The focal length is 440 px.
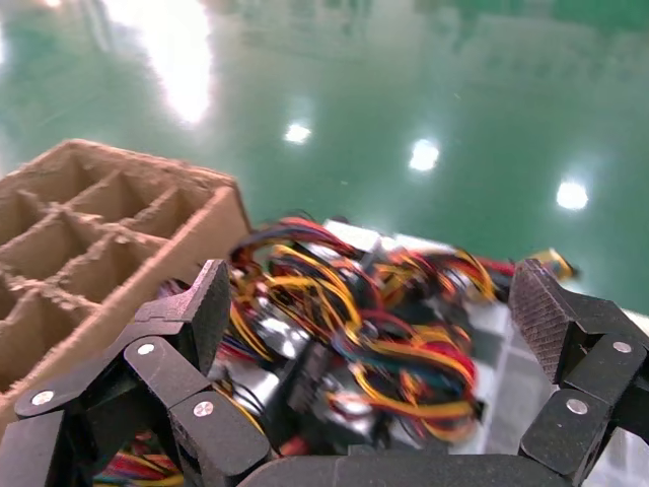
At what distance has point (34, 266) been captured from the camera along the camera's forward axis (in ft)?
1.63

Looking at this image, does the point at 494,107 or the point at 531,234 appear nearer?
the point at 531,234

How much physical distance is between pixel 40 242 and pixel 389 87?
70.0 cm

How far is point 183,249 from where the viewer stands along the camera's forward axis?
17.58 inches

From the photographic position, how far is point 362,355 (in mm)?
272

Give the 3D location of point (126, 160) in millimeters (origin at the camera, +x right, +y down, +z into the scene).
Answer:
(-249, -104, 565)

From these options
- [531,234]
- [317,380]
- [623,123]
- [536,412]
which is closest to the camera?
[317,380]

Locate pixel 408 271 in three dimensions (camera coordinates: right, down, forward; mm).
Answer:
(71, 23, 370)

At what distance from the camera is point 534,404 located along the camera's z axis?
49.5 cm

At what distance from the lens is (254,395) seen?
35.3cm

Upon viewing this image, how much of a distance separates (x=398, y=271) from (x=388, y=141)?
46.5 centimetres

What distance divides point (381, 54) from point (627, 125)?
0.54 meters

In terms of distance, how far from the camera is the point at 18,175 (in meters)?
0.54

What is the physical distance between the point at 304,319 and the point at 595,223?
466 millimetres

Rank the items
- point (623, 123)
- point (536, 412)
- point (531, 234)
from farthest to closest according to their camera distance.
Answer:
point (623, 123) > point (531, 234) > point (536, 412)

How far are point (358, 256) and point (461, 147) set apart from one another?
0.40 m

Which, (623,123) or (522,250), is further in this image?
(623,123)

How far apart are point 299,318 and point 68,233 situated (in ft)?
1.02

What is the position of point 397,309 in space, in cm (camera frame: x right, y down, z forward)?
(6.5, 5.9, 39.1)

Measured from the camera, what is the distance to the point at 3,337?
400 mm

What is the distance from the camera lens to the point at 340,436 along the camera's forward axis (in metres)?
0.33

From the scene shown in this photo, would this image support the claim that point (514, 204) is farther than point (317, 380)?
Yes

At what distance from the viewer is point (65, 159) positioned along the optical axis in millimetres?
586
